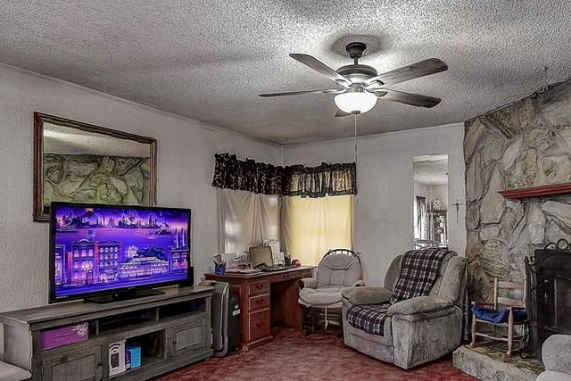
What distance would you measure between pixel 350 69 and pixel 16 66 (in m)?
2.44

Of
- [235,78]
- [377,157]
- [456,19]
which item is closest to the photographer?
[456,19]

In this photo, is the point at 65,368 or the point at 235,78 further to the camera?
the point at 235,78

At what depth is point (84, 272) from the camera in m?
3.34

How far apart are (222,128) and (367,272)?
248cm

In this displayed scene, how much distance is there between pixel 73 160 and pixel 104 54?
100cm

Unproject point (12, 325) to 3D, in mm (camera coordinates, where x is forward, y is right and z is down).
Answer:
(3000, -1788, 913)

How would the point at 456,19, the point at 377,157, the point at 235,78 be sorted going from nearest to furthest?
the point at 456,19 → the point at 235,78 → the point at 377,157

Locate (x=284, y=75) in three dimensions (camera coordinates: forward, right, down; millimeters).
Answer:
(3411, 13, -879)

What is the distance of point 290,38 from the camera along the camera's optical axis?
2783mm

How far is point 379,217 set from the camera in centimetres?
517

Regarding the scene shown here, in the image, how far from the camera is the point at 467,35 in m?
2.60

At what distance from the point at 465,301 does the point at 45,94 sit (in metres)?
4.14

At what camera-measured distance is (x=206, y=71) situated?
3.40 meters

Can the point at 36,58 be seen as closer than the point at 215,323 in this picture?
Yes

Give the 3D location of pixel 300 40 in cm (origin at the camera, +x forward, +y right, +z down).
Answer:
(280, 11, -94)

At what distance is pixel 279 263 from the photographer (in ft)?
17.4

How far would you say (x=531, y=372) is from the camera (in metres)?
2.74

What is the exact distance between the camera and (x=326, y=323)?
4.82m

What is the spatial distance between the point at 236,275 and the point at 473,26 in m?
3.17

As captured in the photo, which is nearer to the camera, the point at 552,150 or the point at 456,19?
the point at 456,19

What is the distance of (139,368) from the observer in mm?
3421

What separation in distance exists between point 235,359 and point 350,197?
2494 mm
